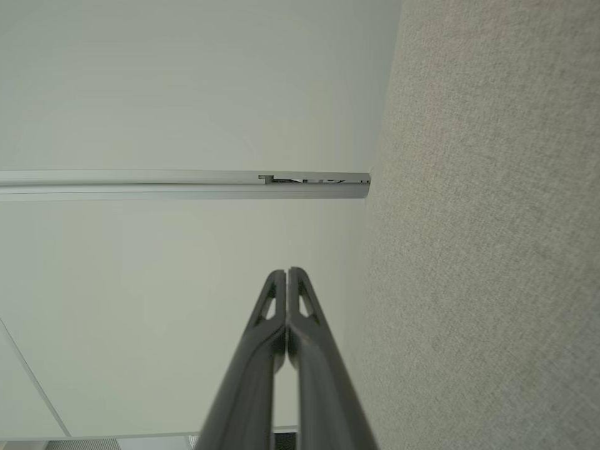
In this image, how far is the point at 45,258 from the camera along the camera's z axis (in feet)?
2.341

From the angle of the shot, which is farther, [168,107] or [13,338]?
[13,338]

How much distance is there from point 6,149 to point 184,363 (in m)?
0.728

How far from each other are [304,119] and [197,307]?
0.567m

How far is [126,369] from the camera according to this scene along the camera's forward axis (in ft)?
2.977

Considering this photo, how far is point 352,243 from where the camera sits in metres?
0.793

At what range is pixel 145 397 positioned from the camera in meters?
0.974

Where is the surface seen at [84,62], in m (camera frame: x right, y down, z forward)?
(-0.420, -0.318, 0.569)

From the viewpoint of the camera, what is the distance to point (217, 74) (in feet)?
1.986

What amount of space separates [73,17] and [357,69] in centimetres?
54.7

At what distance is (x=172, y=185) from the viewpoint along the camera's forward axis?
0.692m

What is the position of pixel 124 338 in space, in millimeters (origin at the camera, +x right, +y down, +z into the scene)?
(-502, 327, 854)

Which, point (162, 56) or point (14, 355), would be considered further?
point (14, 355)

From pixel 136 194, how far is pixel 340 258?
520 millimetres

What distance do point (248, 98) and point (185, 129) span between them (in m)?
0.148

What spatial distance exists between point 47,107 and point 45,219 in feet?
0.831

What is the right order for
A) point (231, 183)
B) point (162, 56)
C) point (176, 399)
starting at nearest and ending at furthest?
point (162, 56), point (231, 183), point (176, 399)

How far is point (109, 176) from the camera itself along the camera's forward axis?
65.9 cm

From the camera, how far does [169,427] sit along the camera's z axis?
1052 mm

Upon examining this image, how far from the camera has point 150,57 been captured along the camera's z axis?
0.580 m

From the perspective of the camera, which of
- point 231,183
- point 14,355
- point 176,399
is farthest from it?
point 176,399

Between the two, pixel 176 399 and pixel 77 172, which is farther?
pixel 176 399

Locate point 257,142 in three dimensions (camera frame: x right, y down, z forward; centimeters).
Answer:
(-9.4, -17.9, 67.4)
